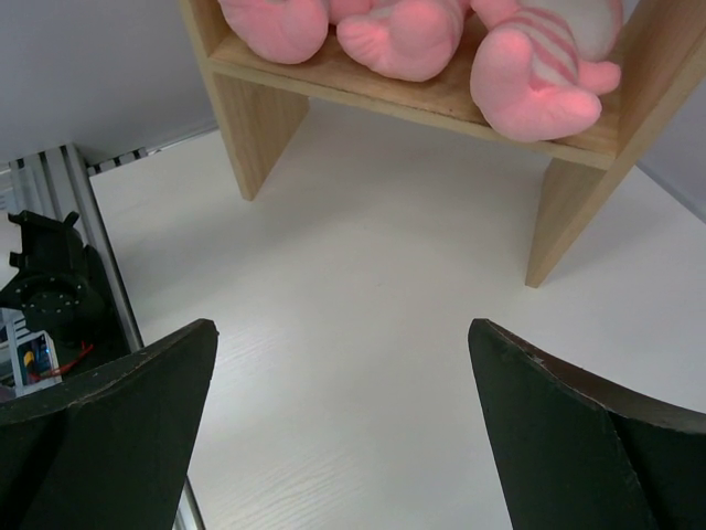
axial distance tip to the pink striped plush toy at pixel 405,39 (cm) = 26.1
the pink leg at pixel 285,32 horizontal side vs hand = left
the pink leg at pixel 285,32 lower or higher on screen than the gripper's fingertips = higher
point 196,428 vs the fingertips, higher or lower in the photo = lower
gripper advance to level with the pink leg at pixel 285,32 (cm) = 29.4
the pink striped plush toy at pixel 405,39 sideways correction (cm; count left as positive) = -4.4
